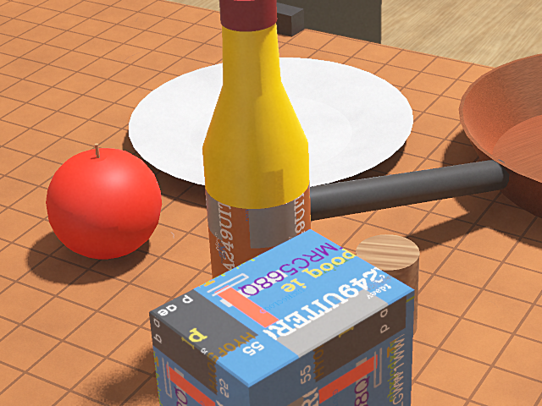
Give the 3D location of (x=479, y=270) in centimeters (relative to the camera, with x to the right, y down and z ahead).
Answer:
(14.0, 4.5, 78.8)

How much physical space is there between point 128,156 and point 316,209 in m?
0.143

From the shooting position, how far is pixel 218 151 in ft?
2.104

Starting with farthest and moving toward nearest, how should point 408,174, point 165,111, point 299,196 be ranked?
point 165,111 > point 408,174 > point 299,196

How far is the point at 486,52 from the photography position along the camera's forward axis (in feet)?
8.793

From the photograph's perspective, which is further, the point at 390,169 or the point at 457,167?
the point at 390,169

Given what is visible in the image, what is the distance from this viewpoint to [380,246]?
0.716m

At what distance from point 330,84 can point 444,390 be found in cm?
39.0

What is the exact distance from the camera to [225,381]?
0.467 m

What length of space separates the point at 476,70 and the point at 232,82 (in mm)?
471

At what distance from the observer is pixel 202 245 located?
826 millimetres

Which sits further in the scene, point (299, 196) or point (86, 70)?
point (86, 70)

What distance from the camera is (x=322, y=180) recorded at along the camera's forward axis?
0.863 metres

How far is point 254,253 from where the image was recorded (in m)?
0.663

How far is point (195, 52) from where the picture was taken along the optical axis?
1105 millimetres

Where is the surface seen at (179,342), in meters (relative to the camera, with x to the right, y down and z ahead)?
(-0.038, 0.058, 0.486)

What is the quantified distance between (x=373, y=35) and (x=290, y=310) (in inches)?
88.32
